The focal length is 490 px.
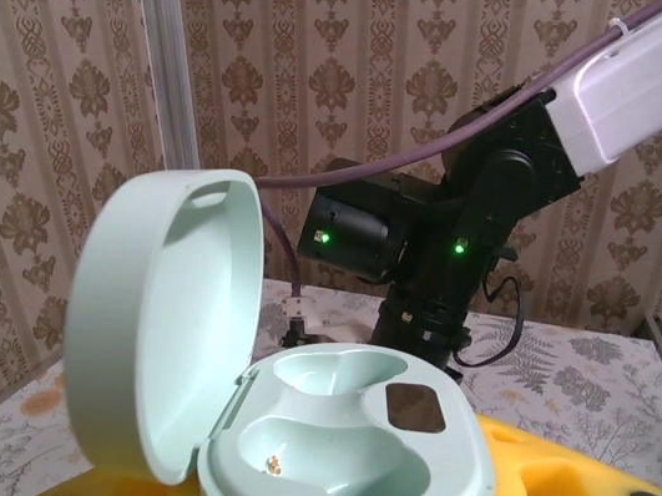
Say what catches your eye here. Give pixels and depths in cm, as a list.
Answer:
- mint charging case (344,489): 6.4 cm

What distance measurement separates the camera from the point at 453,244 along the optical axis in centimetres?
30.4

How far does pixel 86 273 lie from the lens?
0.173 feet

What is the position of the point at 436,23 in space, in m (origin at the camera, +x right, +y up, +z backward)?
(0.134, 0.285, -0.622)

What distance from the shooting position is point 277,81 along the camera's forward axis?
71.9 cm

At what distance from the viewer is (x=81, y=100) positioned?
2.057 feet

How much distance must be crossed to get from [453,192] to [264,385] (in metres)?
0.24

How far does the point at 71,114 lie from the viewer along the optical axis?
24.22 inches

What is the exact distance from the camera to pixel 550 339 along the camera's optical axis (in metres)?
0.62

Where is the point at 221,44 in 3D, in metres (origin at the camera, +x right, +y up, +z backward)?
(-0.162, 0.300, -0.726)

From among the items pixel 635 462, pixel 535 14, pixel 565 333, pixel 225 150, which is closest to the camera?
pixel 635 462

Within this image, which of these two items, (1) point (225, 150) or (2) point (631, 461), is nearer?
(2) point (631, 461)

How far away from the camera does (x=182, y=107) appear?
0.77 m

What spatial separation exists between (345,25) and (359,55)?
4.2 centimetres

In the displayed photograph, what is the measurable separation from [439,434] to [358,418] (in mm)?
12

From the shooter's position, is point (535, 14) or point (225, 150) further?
point (225, 150)

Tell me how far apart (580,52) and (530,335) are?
0.44 meters

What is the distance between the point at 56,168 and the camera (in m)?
0.60
